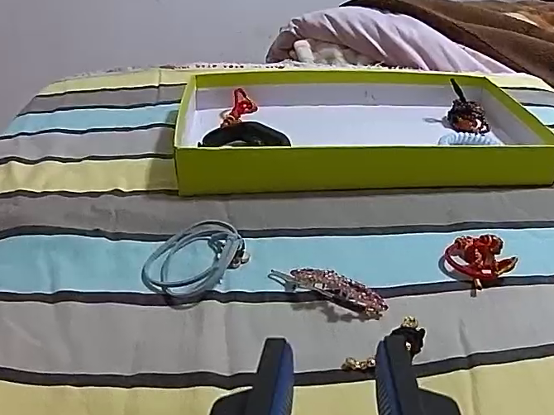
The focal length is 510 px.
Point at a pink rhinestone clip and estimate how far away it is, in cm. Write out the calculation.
Location: (340, 290)
Endpoints: (285, 271), (386, 307)
Span in pixels = √((386 − 285)² + (307 − 271)²) = 107 px
Real span ≈ 5.4 cm
Depth = focal length × real span ÷ span in pixels = 510 × 5.4 ÷ 107 = 25.7 cm
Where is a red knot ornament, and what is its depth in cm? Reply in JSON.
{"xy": [478, 261], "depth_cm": 27.2}
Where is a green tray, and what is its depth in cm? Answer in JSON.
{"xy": [369, 166], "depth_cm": 32.9}
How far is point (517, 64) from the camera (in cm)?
74.2
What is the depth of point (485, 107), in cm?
46.9
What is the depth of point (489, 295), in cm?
26.2
